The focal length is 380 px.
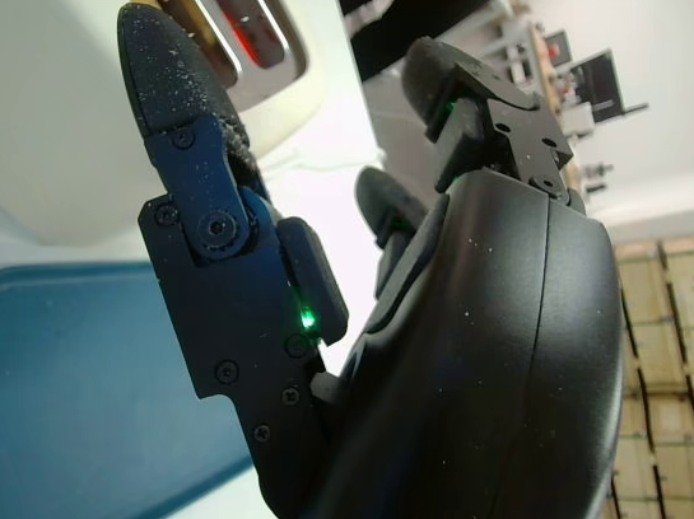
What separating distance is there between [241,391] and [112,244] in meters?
0.257

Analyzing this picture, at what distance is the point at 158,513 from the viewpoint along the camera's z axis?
0.267 meters

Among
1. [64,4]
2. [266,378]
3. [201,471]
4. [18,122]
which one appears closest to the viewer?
[266,378]

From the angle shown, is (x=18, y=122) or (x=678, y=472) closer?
(x=18, y=122)

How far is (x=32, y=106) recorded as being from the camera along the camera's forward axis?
0.182m

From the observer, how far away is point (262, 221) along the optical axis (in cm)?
7.4

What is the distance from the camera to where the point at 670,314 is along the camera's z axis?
3193mm

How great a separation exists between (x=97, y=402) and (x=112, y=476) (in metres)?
0.050

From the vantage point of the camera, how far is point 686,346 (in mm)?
3157

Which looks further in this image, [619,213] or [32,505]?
[619,213]

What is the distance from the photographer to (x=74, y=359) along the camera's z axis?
0.245 m

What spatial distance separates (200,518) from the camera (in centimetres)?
29.0

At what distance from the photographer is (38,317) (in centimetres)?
23.4

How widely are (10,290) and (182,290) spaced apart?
9.00 inches

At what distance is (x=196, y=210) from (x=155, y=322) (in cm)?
25.4

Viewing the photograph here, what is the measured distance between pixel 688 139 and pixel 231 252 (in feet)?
12.896

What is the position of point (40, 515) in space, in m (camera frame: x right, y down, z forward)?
(-0.176, 0.147, 0.214)

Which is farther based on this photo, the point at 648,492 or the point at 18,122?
the point at 648,492

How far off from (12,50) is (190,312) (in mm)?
182

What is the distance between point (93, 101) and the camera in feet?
0.581

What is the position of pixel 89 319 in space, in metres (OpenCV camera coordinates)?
(-0.172, 0.040, 0.256)

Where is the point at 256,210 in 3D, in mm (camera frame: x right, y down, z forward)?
(-18, -10, 75)

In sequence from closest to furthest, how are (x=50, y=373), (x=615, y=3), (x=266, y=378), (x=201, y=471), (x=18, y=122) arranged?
(x=266, y=378)
(x=18, y=122)
(x=50, y=373)
(x=201, y=471)
(x=615, y=3)
